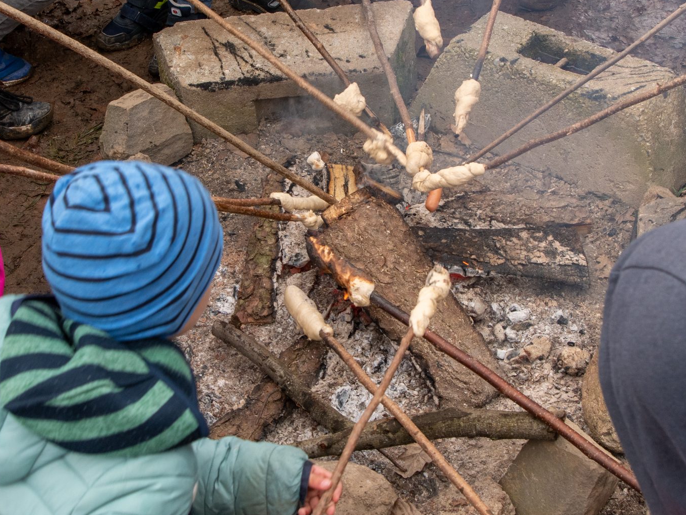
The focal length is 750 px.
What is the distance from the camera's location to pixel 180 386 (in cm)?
145

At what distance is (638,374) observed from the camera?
45.3 inches

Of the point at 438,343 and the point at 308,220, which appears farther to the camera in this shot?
the point at 308,220

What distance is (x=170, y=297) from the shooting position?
137 centimetres

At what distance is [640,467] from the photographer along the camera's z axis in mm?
1289

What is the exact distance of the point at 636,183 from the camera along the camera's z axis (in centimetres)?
324

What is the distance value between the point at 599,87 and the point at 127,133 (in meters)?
2.15

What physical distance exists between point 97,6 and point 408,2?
2.24 metres

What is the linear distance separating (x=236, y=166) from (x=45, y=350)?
245cm

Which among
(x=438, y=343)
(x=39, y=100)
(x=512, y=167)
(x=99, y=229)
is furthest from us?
(x=39, y=100)

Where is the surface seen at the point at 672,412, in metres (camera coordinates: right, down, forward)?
(0.49, 0.23, 1.12)

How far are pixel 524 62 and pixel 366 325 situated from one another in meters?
1.41

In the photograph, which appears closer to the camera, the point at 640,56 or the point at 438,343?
the point at 438,343

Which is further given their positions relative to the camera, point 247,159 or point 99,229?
point 247,159

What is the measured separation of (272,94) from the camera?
362cm

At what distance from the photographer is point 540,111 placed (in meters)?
2.60

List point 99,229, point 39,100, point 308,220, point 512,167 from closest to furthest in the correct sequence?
point 99,229 < point 308,220 < point 512,167 < point 39,100

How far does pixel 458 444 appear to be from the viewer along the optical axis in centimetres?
272

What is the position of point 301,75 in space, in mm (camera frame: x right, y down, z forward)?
(-199, -866, 3520)

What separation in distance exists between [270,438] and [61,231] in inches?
63.8

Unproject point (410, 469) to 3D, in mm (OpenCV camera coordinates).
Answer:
(234, 737, 2648)

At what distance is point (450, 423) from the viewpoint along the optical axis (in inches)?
95.1

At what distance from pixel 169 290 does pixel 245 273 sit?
177cm
